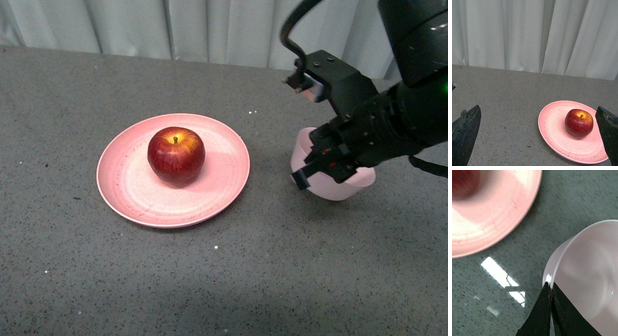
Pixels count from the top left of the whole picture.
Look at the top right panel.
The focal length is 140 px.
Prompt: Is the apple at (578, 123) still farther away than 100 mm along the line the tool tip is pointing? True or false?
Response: true

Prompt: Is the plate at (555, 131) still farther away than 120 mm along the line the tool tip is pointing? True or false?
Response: true

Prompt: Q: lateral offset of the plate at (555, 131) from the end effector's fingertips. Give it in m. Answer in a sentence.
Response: I need to move sideways to line up with the plate at (555, 131), and the move is 0.086 m right.

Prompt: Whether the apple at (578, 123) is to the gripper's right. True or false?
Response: true

